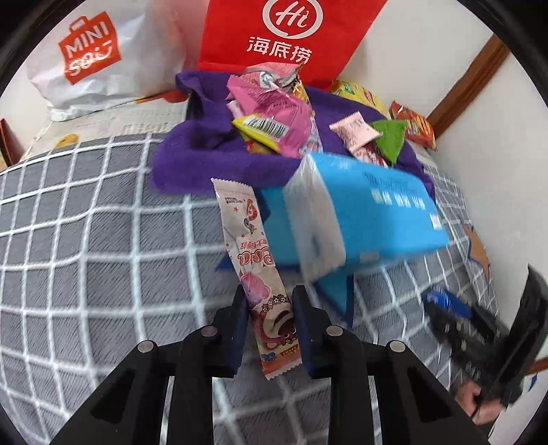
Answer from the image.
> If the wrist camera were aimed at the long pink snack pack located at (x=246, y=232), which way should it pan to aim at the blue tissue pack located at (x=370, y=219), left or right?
right
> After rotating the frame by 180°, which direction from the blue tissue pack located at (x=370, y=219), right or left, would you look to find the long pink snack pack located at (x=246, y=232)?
right
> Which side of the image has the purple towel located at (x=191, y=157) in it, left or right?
left
